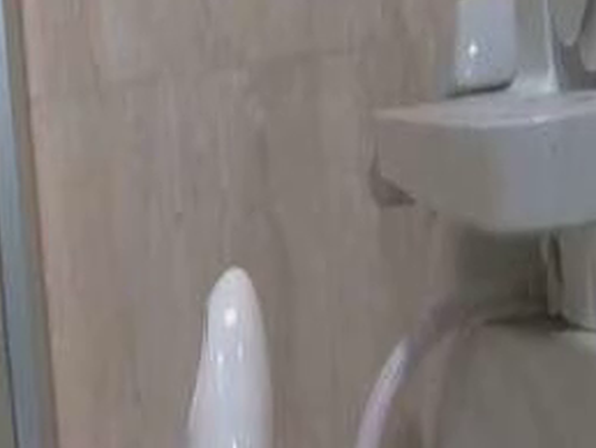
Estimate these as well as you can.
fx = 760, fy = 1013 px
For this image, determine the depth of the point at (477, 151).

25.0cm

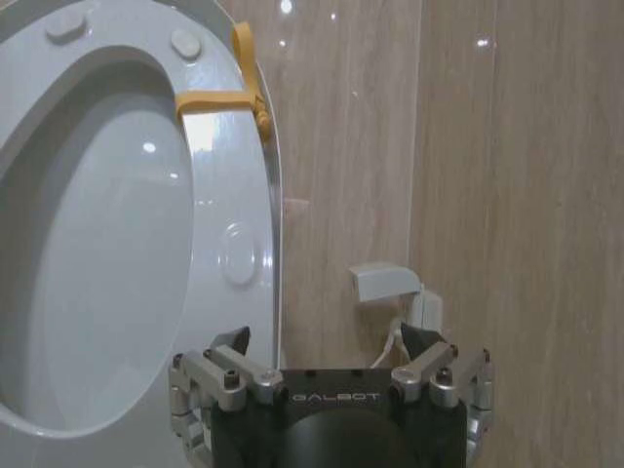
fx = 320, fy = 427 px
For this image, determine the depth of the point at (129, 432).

24.4cm

